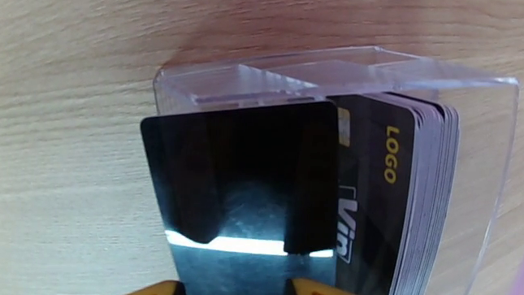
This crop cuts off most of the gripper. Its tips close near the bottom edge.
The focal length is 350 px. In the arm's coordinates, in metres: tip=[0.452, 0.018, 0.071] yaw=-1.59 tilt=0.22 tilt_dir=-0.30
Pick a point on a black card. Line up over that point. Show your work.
Black card: at (244, 194)
Where the gripper would land: (235, 263)
Error right in the picture ≈ 0.003 m
Error up in the picture ≈ 0.026 m
Picture right, in the arm's axes = (cos(yaw), sin(yaw)) = (cos(-1.59), sin(-1.59)) = (-0.019, -1.000)
Picture up, in the arm's axes = (-sin(yaw), cos(yaw)) = (1.000, -0.019)
Move = error right · picture right + error up · picture up = 0.003 · (-0.019, -1.000) + 0.026 · (1.000, -0.019) = (0.026, -0.003) m
New position = tip + move = (0.452, 0.018) + (0.026, -0.003) = (0.478, 0.015) m
Distance to move = √(0.026² + (-0.003)²) = 0.026 m
Already lined up (within 0.02 m)? 0.026 ≥ 0.02, so no
